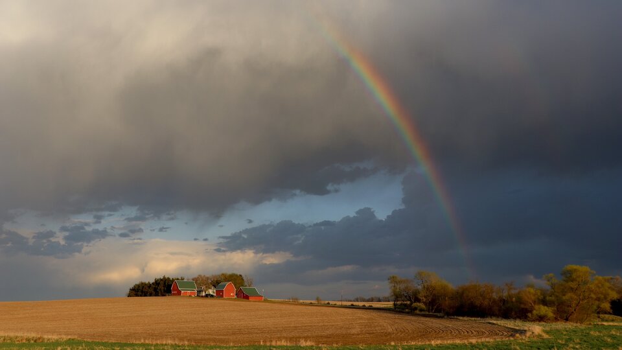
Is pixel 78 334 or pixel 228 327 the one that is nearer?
pixel 78 334

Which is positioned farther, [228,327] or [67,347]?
[228,327]

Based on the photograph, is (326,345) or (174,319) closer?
(326,345)

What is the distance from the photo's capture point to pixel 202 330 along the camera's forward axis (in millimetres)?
59406

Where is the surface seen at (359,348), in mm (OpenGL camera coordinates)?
(3768, -13350, -34094)

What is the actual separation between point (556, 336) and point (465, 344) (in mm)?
13485

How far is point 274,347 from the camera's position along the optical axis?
37.3 meters

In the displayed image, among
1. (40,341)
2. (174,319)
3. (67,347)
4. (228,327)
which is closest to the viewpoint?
(67,347)

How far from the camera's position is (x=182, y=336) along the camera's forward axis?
51.1 m

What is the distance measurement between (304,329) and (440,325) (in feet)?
69.2

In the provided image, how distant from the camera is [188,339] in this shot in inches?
1864

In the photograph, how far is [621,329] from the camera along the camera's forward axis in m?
52.4

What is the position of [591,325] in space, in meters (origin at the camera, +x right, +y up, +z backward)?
(40.45, -21.70, -63.75)

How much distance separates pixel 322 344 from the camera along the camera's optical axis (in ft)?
137

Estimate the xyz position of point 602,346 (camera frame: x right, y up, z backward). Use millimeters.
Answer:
(22166, -13043, -33688)

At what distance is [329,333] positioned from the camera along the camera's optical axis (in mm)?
55219

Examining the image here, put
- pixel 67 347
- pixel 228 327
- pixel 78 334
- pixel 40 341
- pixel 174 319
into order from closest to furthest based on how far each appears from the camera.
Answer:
pixel 67 347 < pixel 40 341 < pixel 78 334 < pixel 228 327 < pixel 174 319

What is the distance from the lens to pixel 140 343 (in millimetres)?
40281

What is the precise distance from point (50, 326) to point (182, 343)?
3588 centimetres

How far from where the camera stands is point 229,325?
222 ft

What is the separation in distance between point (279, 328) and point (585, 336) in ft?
120

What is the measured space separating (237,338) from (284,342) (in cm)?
933

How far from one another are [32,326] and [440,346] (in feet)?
191
